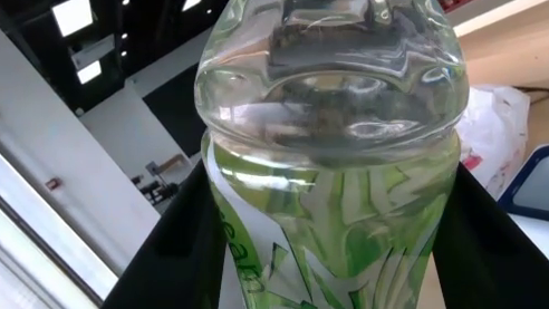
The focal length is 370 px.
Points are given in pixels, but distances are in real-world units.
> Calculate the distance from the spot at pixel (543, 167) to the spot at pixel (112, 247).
Best guess: 3.46 metres.
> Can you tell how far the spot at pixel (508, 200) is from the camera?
Looks like 0.34 metres.
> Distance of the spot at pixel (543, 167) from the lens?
The spot at pixel (543, 167) sits about 0.34 metres away.
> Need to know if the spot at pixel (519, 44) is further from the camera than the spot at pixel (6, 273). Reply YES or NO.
NO
